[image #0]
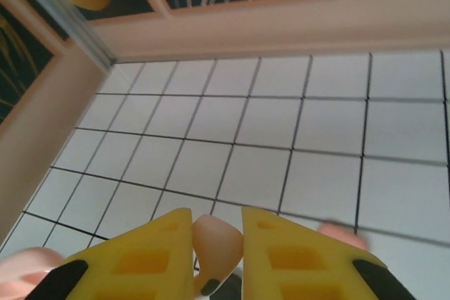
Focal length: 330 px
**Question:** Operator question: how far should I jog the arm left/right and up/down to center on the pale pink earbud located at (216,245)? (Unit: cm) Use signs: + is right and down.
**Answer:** +0.0, +0.5

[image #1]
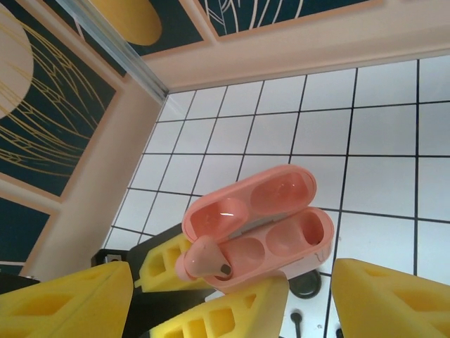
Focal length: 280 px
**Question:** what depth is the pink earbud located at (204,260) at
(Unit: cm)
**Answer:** 10.8

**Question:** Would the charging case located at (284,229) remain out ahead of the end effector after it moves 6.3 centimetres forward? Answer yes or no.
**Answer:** no

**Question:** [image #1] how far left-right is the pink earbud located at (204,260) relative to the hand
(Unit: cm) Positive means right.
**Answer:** -1.0

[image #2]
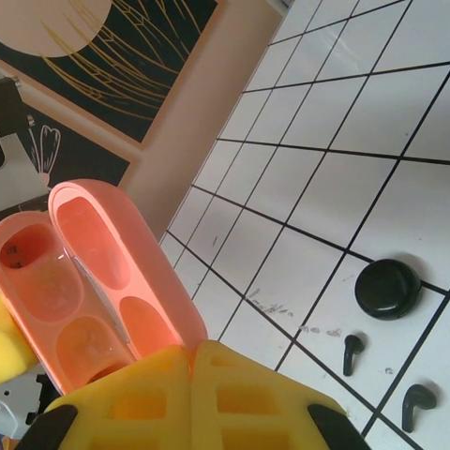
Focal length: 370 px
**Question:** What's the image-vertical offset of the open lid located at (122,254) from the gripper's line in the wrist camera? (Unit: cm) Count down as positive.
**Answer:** -2.7

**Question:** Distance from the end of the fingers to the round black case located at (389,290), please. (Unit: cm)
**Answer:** 24.5

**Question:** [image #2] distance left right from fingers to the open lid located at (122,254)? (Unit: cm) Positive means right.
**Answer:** -1.7

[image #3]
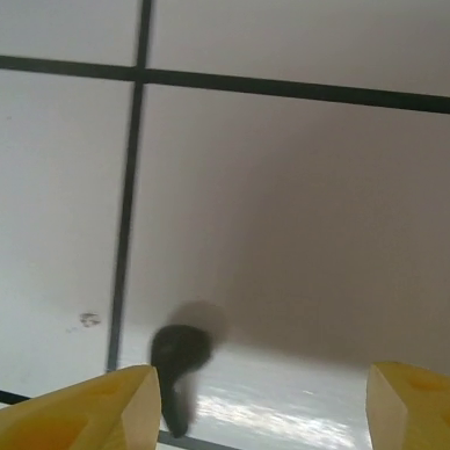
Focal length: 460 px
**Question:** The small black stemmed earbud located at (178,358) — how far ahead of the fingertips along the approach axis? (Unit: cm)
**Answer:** 2.4

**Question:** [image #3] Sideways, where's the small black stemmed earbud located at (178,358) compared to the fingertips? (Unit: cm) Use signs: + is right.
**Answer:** -2.2

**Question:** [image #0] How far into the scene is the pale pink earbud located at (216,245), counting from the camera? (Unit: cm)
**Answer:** 9.3

